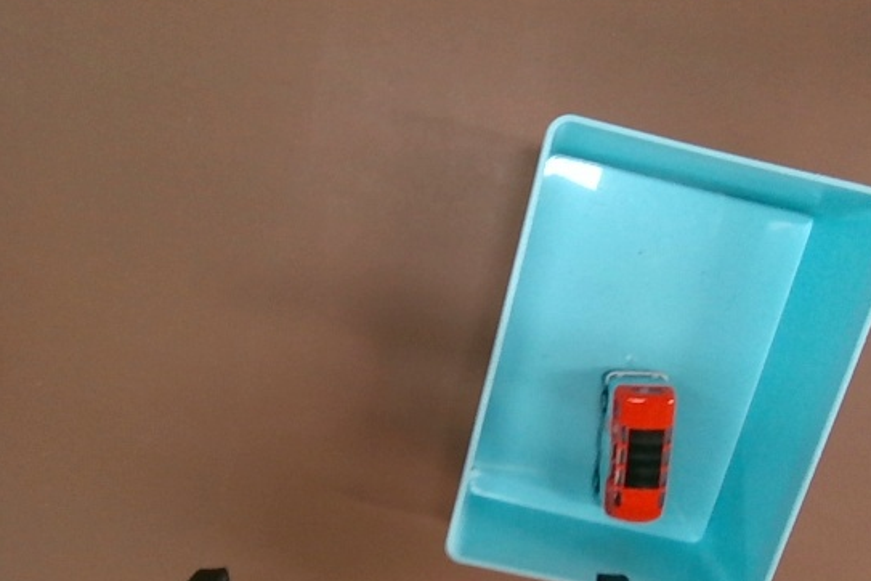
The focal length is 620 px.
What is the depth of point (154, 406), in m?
0.549
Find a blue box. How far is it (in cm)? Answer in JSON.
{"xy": [732, 273], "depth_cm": 50.7}
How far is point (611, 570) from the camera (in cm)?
48.9
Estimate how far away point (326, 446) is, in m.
0.552
